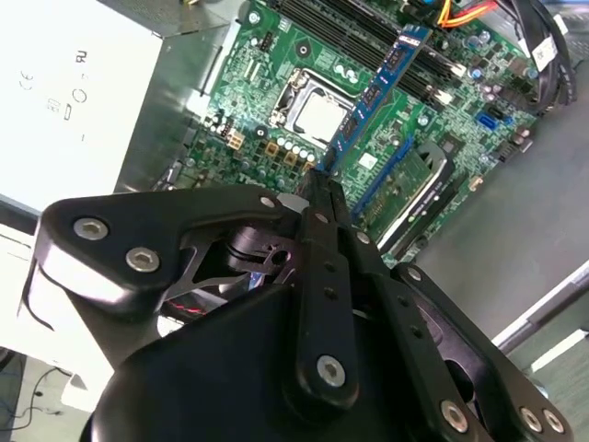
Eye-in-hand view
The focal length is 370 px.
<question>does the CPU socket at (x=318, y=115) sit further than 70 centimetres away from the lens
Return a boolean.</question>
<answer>False</answer>
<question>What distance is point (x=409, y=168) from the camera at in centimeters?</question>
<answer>28.3 centimetres from the camera.</answer>
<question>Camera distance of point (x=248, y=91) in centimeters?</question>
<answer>29.7 centimetres from the camera.</answer>
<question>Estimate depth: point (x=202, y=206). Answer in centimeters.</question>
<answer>It's 9.9 centimetres away.</answer>
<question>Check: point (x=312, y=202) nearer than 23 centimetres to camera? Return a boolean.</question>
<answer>True</answer>
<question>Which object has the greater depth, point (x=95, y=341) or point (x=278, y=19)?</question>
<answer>The more distant is point (x=278, y=19).</answer>
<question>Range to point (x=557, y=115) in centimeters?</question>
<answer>The depth is 28.0 centimetres.</answer>
